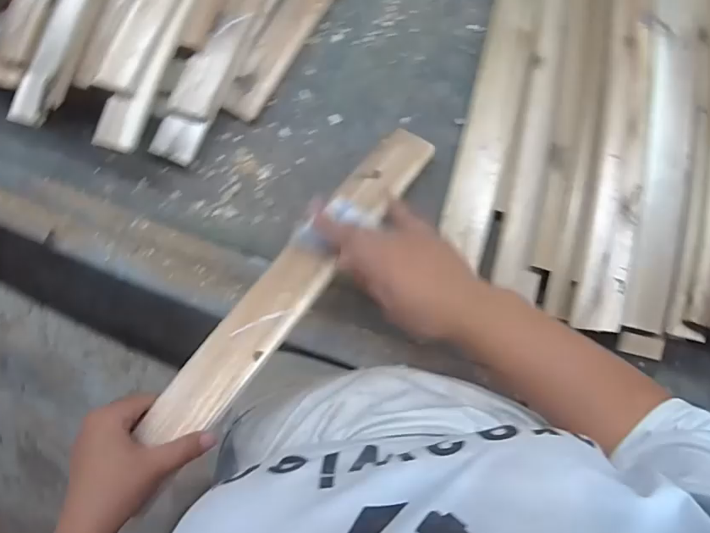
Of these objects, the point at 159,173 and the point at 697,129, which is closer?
the point at 697,129

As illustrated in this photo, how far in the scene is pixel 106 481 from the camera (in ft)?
1.010

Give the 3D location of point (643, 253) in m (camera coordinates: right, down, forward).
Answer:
(0.287, -0.012, 0.462)

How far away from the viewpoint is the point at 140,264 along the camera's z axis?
0.566m

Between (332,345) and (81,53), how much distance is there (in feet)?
1.389

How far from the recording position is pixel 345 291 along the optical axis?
1.875ft

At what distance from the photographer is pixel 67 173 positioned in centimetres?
56.8

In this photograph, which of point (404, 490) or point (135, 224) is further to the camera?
point (135, 224)

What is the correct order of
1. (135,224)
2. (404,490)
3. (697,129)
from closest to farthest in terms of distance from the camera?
(404,490), (697,129), (135,224)

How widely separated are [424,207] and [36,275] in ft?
4.193

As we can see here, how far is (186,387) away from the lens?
402mm

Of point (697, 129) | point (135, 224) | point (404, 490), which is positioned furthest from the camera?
point (135, 224)

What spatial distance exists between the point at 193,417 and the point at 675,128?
1.789 feet

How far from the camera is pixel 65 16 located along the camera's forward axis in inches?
17.34

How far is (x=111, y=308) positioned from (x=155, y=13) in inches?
38.99

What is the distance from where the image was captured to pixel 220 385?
401 mm

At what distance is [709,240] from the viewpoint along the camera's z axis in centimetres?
43.4

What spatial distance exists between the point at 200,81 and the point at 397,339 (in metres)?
0.354

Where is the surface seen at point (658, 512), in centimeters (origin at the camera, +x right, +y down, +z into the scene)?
(14.0, 11.4, 19.1)

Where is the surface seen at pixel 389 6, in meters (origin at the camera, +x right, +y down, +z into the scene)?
(0.042, -0.315, 0.577)

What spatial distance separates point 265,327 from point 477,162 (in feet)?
0.944

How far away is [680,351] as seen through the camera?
543mm
